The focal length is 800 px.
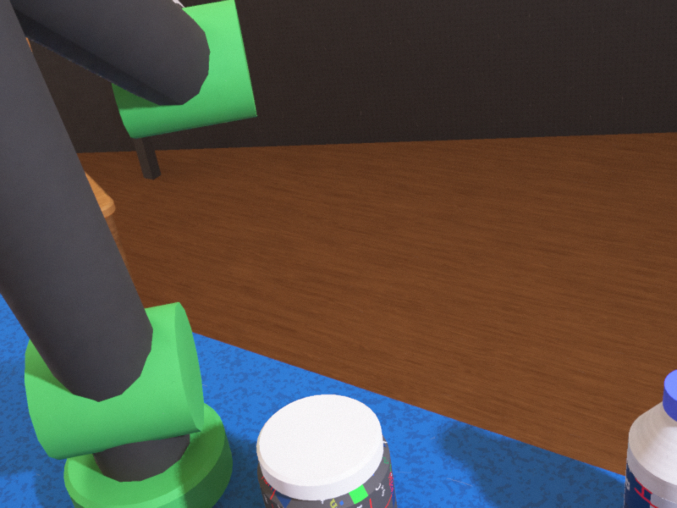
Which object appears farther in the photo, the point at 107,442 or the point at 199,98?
the point at 199,98

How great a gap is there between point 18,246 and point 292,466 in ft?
0.60

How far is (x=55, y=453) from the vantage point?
496 mm

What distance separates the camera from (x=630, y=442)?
425 mm

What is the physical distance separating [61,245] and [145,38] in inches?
5.41

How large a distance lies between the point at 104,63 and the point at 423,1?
2.56 metres

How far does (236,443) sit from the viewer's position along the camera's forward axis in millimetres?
594

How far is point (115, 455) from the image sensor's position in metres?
0.51

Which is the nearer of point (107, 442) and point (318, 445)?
point (318, 445)

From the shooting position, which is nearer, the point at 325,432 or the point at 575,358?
the point at 325,432

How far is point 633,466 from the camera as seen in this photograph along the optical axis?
1.383 ft

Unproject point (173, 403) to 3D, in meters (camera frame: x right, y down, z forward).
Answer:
(-0.100, 0.090, 0.486)

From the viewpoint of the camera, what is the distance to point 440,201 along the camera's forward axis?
269.0cm

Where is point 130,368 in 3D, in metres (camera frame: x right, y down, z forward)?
(-0.122, 0.067, 0.473)

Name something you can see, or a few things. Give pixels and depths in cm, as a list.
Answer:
- jar (325, 456): 43.8 cm

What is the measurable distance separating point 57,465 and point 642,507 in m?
0.41

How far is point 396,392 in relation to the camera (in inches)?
75.27

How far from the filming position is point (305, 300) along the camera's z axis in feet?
7.54
